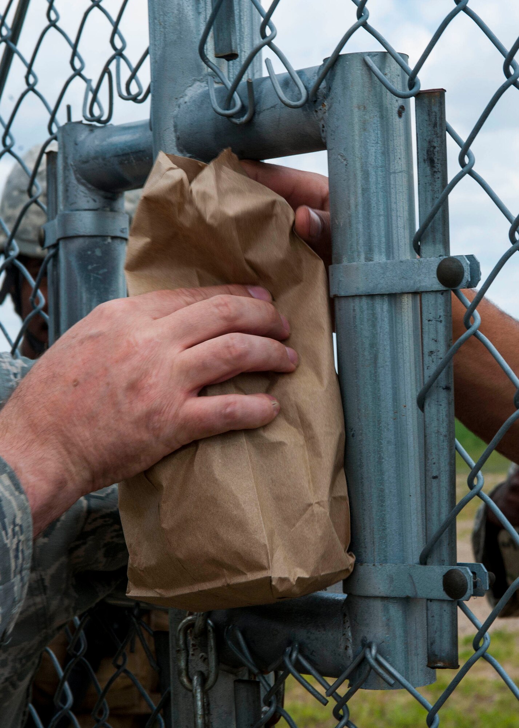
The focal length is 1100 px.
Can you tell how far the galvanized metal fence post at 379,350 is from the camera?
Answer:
about 626 mm
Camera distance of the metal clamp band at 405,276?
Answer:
about 617 mm
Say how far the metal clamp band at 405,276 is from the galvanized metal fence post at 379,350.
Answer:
about 45 mm
